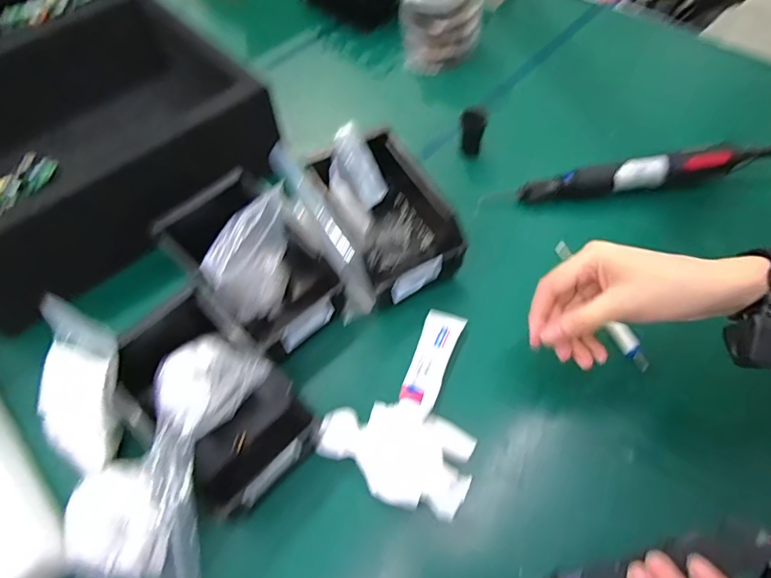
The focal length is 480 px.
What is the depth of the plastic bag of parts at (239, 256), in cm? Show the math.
Edge pixels: (264, 191), (264, 318)
True size ≈ 12.0 cm
Size in pixels = 318 - 191 = 127 px
Distance = focal length * true size / size in pixels = 480 * 12.0 / 127 = 45.4 cm
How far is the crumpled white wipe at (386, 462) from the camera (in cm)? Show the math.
Edge pixels: (324, 417), (468, 491)
True size ≈ 13.7 cm
Size in pixels = sqrt((468 - 324)^2 + (491 - 417)^2) = 162 px
Distance = focal length * true size / size in pixels = 480 * 13.7 / 162 = 40.6 cm
